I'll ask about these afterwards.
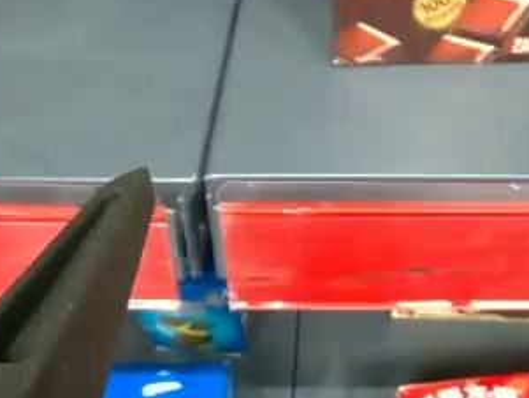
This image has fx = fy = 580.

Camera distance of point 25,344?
3.4 in

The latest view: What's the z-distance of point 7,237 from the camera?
8.5 in

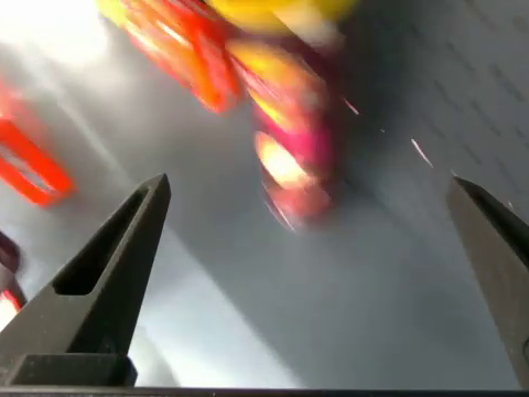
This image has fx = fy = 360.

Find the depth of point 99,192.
14.8 in

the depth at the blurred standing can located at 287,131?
9.6 in

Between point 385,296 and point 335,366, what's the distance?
2.7 in

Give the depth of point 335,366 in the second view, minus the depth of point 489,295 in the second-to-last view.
2.5 in

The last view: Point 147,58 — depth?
18.9 in

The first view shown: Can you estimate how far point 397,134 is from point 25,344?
6.0 in

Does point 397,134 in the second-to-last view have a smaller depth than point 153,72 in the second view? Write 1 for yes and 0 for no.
1

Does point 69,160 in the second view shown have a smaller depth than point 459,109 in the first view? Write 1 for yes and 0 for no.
0

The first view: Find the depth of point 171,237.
8.1 in

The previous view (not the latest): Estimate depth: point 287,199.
7.8 in

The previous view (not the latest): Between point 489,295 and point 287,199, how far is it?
3.3 in

